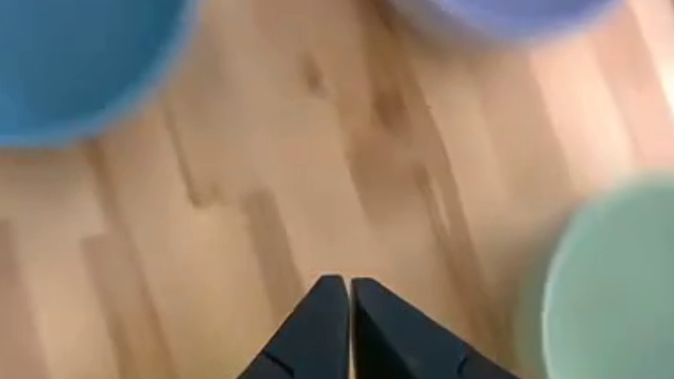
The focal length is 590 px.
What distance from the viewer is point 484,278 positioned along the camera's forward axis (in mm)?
336

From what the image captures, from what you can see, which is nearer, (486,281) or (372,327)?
(372,327)

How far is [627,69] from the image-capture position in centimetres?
38.6

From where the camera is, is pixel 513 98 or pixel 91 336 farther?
pixel 513 98

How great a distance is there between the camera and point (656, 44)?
0.396 metres

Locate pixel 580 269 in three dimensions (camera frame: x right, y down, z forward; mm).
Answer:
(142, 47, 351)

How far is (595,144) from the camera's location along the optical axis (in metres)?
0.370

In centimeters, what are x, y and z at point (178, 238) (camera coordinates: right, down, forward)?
(-8.1, 2.5, 29.8)

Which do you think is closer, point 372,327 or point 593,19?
point 372,327

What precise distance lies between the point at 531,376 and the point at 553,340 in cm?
2.7

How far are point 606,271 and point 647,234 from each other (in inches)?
1.28

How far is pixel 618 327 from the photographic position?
0.350 m

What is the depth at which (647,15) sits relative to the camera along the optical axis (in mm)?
398

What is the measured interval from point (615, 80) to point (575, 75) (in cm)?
2.8

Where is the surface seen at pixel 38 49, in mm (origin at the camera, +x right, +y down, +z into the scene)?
(-148, -69, 286)

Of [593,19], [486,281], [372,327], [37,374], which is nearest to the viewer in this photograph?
[372,327]

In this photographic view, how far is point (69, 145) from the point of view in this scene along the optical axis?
29.2 centimetres

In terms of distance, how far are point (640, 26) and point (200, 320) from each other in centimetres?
33.3

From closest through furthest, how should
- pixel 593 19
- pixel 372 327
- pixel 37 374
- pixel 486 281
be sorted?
pixel 372 327
pixel 37 374
pixel 593 19
pixel 486 281

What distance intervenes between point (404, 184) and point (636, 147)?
0.513 ft

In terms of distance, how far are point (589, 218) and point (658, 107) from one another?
99 mm

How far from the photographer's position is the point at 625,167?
37.3 centimetres

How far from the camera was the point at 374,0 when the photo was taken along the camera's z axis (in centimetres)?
35.1
